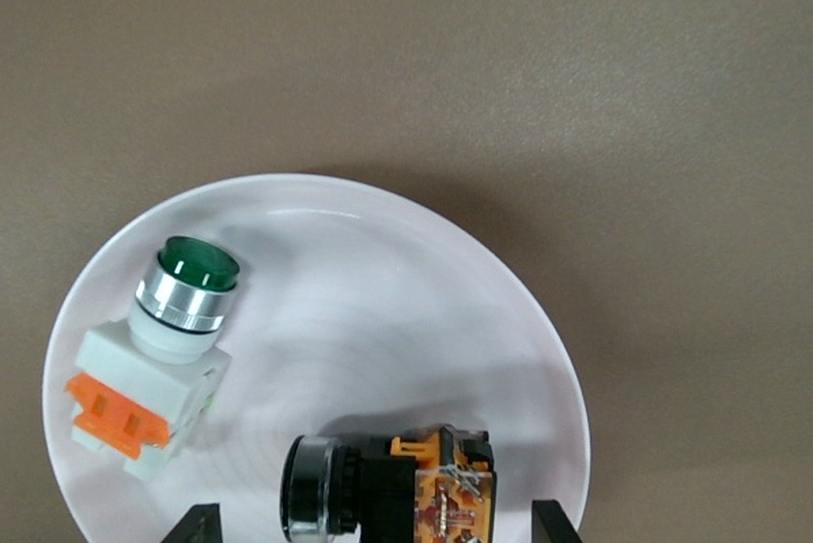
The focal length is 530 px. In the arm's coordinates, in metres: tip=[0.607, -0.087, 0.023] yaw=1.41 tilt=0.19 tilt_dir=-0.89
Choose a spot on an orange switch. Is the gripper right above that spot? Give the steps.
Orange switch: pixel (388, 501)
Spot straight below the gripper: (377, 508)
Gap right in the picture ≈ 0.004 m
Gap up in the picture ≈ 0.003 m
Picture right, in the arm's axes = (cos(yaw), sin(yaw)) = (cos(1.41), sin(1.41)) = (0.160, 0.987)
Picture up, in the arm's axes = (-sin(yaw), cos(yaw)) = (-0.987, 0.160)
Move = gap right × picture right + gap up × picture up = 0.004 × (0.160, 0.987) + 0.003 × (-0.987, 0.160) = (-0.002, 0.004) m
New position = tip + move = (0.607, -0.087) + (-0.002, 0.004) = (0.605, -0.083) m
Length of the move = √((-0.002)² + 0.004²) = 0.004 m
Lined up (within 0.02 m)? 0.004 < 0.02, so yes
